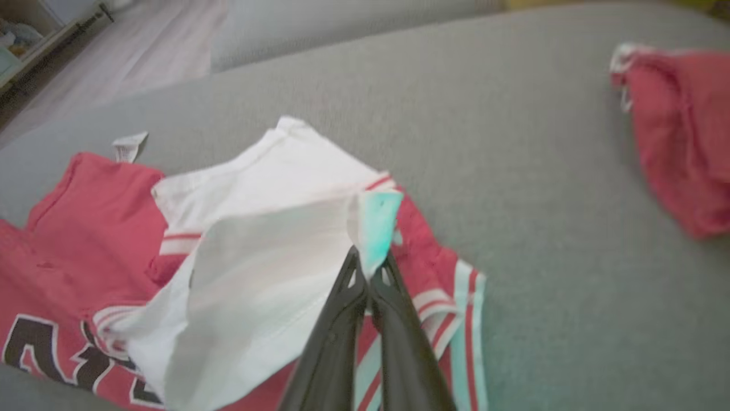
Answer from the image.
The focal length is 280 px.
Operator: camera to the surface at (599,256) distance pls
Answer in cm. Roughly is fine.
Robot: Looks like 16 cm.
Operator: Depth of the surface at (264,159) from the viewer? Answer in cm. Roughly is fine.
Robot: I'd say 23 cm.
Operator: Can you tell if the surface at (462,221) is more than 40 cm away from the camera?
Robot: No
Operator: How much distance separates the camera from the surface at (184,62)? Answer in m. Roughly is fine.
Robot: Roughly 1.36 m.
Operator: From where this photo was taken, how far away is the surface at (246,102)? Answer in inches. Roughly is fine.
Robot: Depth: 12 in.
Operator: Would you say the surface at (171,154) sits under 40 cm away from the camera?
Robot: Yes
